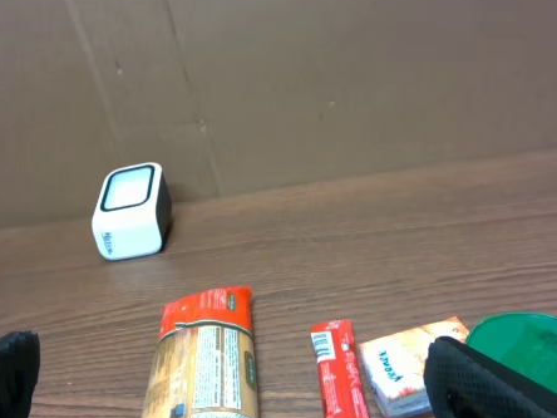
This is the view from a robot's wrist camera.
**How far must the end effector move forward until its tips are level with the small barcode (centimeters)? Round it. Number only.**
18

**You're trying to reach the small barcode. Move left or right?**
right

